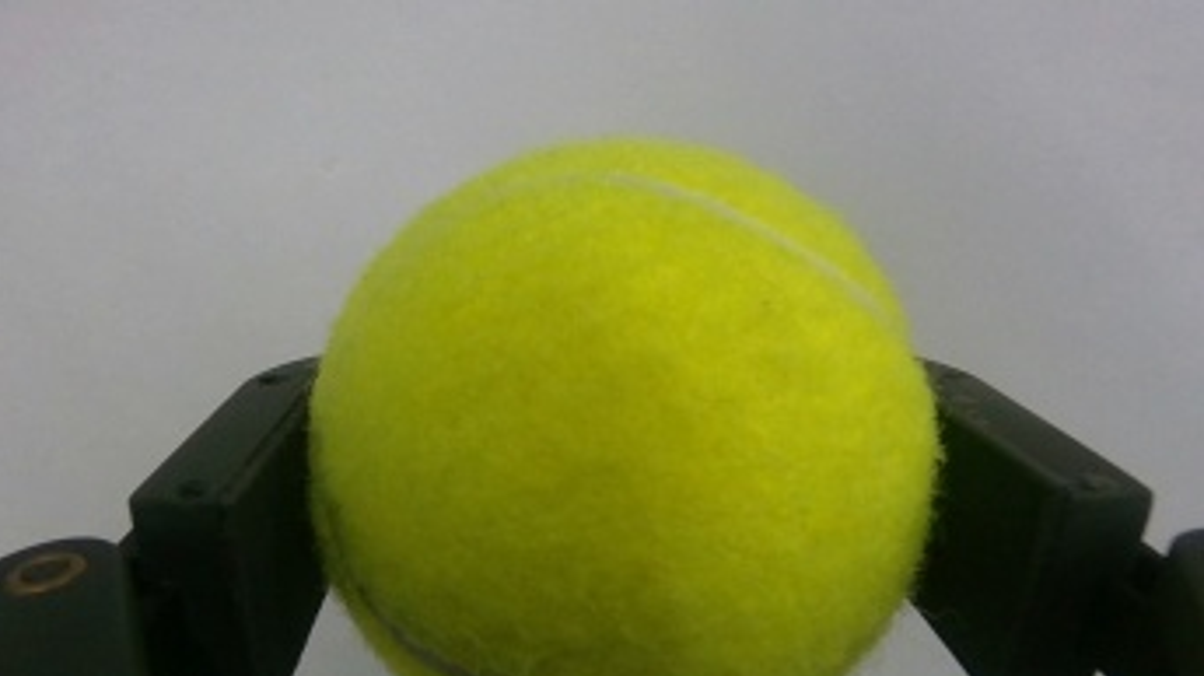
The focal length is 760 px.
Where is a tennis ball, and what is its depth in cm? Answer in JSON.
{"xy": [624, 432], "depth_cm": 6.6}
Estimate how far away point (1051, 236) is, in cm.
19.9
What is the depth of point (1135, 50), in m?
0.21
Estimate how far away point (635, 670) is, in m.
0.07
